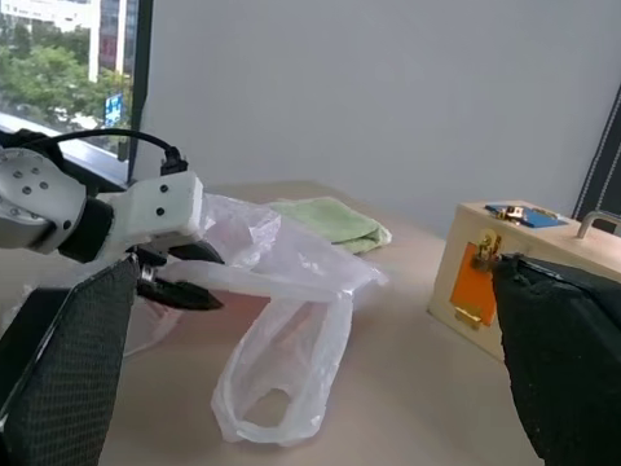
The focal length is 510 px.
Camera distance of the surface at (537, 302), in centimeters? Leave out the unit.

8.7

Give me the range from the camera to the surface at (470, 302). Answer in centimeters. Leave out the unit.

50.1

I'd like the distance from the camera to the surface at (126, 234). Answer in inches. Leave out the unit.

13.1

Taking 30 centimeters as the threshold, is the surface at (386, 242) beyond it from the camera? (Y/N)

Y

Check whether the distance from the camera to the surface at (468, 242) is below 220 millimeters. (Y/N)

N

